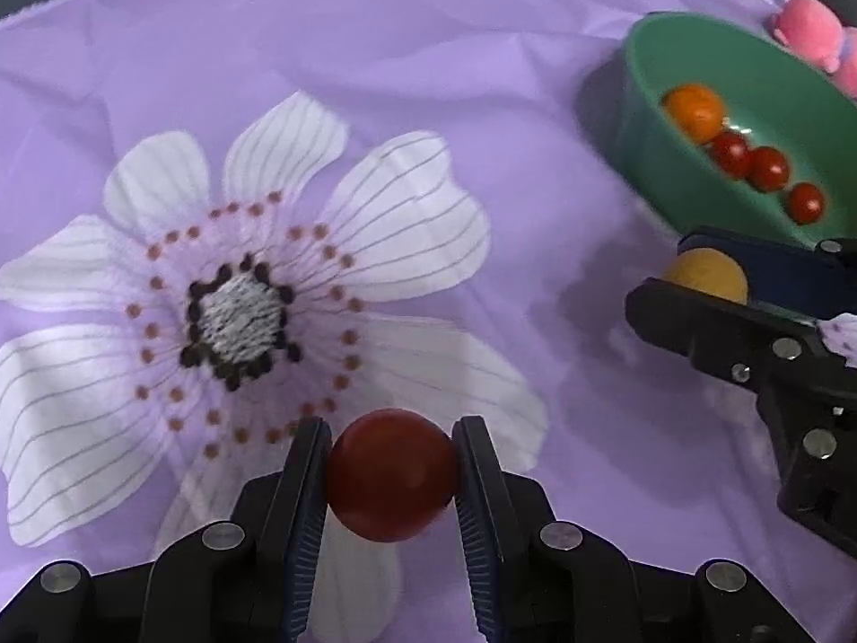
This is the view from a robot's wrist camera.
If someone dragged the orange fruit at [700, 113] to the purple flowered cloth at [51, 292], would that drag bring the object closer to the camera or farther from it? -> closer
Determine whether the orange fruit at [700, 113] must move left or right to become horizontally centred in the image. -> left
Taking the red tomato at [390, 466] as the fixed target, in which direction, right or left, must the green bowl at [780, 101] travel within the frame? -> left
